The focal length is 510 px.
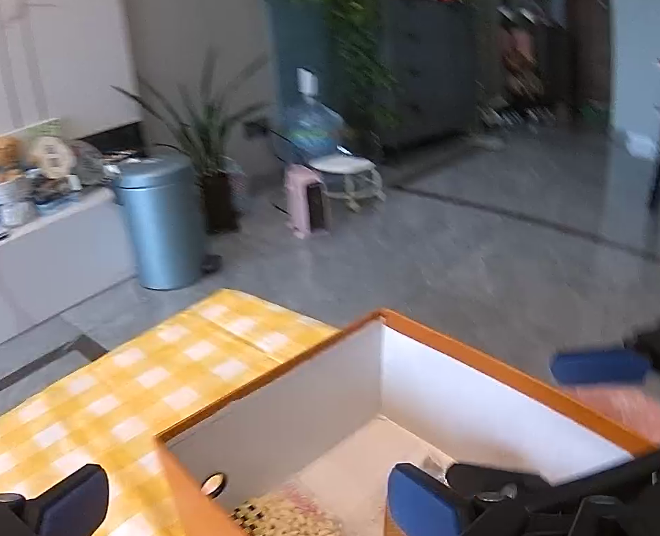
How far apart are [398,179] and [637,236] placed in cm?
118.3

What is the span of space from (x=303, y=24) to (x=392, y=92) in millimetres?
573

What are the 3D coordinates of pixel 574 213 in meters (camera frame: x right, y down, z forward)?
(1.128, -0.284, 2.137)

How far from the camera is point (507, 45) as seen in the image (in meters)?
4.321

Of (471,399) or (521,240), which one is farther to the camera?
(521,240)

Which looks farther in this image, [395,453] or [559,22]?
[559,22]

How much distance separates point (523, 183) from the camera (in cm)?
251.7

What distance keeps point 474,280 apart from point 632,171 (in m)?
2.216

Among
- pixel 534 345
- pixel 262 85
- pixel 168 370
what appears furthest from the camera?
pixel 262 85

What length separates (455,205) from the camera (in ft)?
7.112

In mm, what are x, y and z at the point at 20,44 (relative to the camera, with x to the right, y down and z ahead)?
(-997, -819, 1383)

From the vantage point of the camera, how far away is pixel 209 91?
1.901 metres

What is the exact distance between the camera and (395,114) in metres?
2.611

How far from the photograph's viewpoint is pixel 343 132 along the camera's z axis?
2.330m

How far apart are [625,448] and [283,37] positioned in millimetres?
2360

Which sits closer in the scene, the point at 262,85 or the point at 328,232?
the point at 328,232

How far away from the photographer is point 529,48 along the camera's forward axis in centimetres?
426.0

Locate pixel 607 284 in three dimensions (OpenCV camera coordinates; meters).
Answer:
(0.958, 0.018, 1.560)

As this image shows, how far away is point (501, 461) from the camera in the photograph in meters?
0.364

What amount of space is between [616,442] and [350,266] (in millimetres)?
1402

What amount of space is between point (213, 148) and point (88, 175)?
1.623 ft

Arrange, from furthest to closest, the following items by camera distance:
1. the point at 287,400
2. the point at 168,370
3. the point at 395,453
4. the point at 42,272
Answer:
the point at 42,272
the point at 168,370
the point at 395,453
the point at 287,400

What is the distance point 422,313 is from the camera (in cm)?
140.2
